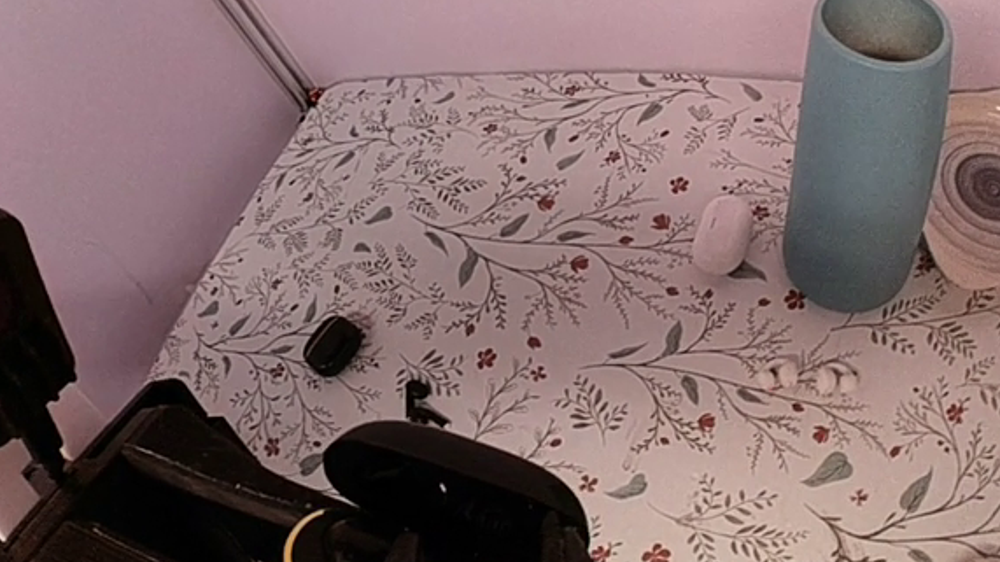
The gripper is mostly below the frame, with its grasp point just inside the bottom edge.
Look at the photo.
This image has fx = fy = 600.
**camera to the small white pebble-shaped case at (722,242) distance pls
In centimeters, please.**
Its depth is about 40.8 centimeters.

**camera to the tall matte blue cylindrical vase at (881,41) distance pls
In centimeters, please.**
Its depth is about 24.7 centimeters.

**camera to the matte floral-printed table cover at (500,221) distance pls
In centimeters, please.**
Its depth is about 53.0 centimeters.

